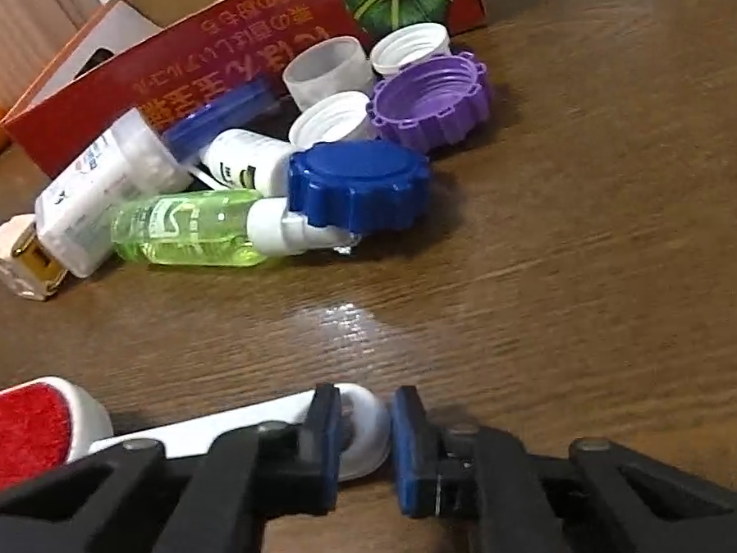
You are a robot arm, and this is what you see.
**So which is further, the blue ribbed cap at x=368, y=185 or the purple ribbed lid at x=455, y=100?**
the purple ribbed lid

